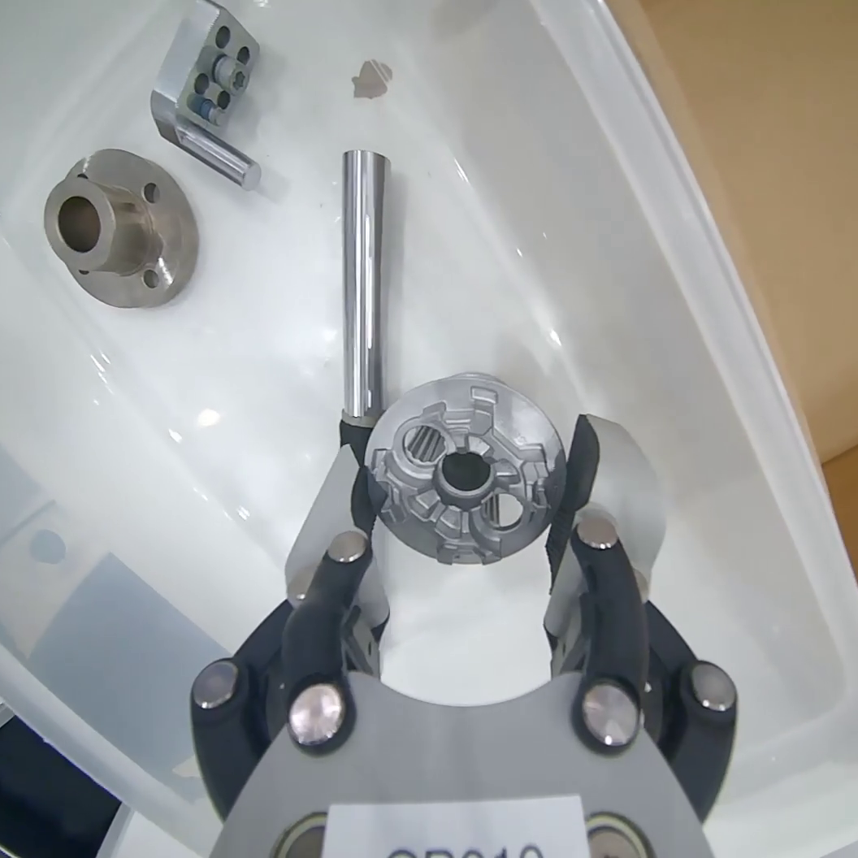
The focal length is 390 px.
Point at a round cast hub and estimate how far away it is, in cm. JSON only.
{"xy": [461, 488], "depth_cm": 11.0}
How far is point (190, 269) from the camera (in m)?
0.15
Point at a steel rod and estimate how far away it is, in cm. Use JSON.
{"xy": [366, 283], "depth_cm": 14.4}
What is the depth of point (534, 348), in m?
0.16
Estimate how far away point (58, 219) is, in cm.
12.9
